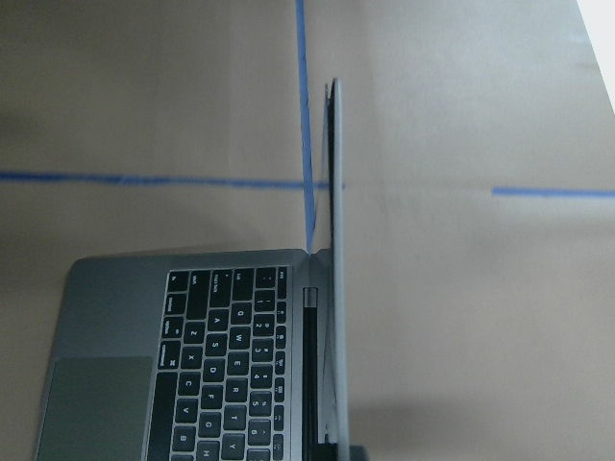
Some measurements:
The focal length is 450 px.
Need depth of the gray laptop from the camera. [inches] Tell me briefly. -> The camera sees the gray laptop at a depth of 13.9in.
